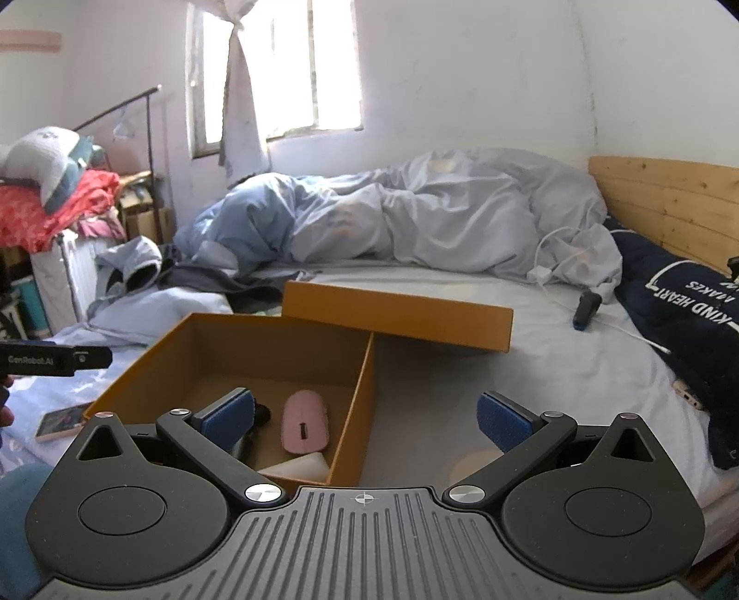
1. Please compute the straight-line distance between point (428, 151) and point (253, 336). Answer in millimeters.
Roughly 1241 mm.
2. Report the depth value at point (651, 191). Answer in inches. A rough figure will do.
Around 33 in.
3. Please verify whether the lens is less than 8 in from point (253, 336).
no
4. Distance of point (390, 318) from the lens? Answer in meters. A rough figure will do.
About 0.40 m from the camera.
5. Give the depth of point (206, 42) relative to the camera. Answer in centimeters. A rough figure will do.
Point (206, 42) sits about 126 cm away.
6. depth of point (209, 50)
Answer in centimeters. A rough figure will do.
Looks like 130 cm.
